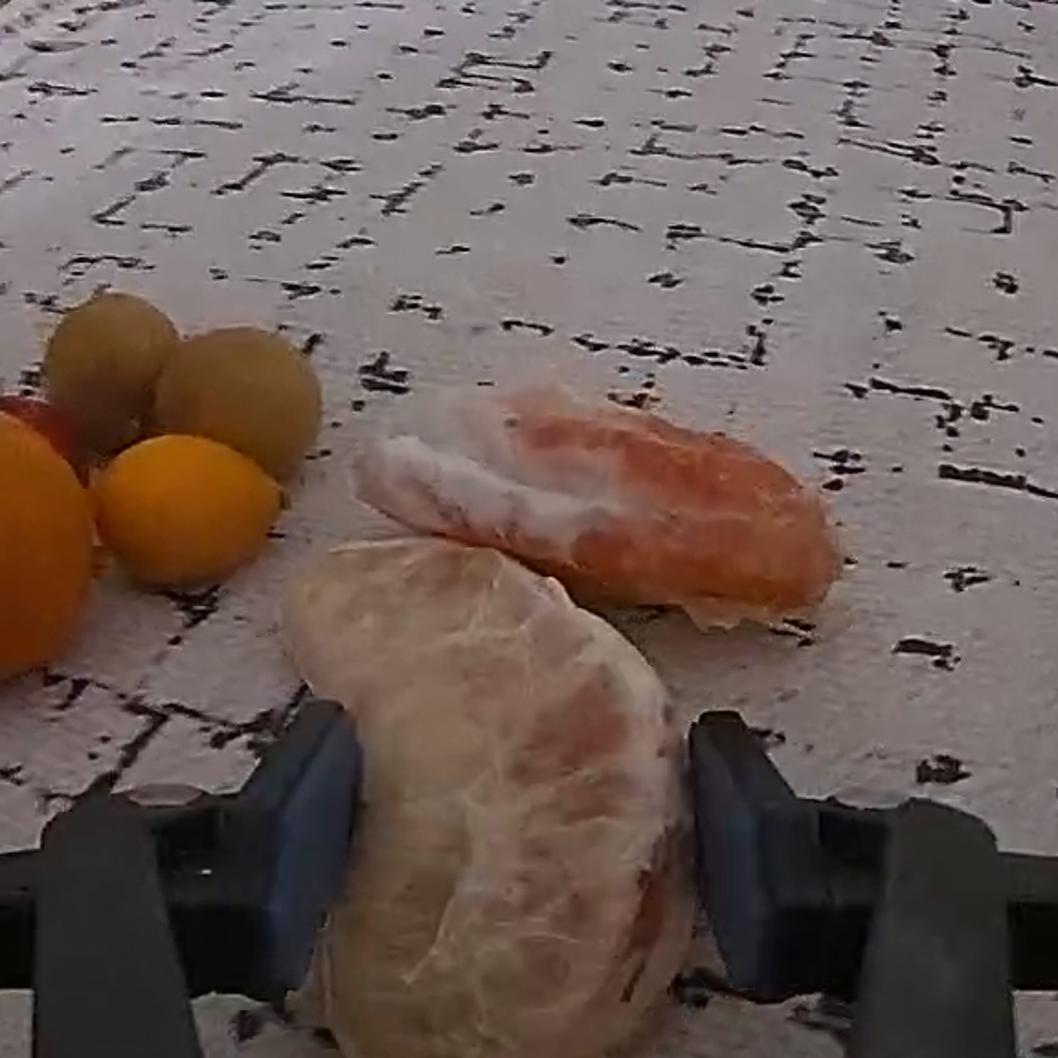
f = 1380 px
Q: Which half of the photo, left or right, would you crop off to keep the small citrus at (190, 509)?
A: right
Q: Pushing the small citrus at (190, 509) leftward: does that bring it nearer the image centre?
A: no
